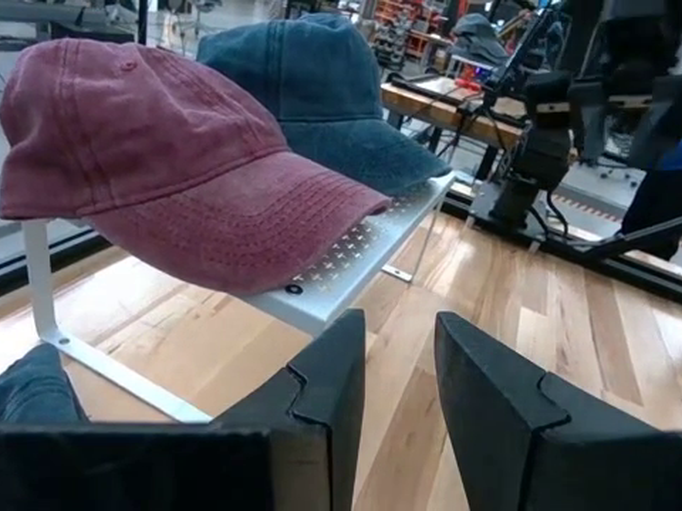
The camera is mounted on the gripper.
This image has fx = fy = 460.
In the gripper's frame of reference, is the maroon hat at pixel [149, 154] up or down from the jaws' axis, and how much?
Up 3cm
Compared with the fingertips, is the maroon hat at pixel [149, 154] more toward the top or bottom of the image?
Top
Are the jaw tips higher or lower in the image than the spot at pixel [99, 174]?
Lower
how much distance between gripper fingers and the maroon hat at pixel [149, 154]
About 19cm
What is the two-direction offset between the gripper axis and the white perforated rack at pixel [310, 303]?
Left 4cm, down 5cm
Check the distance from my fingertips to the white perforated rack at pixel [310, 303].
About 14cm
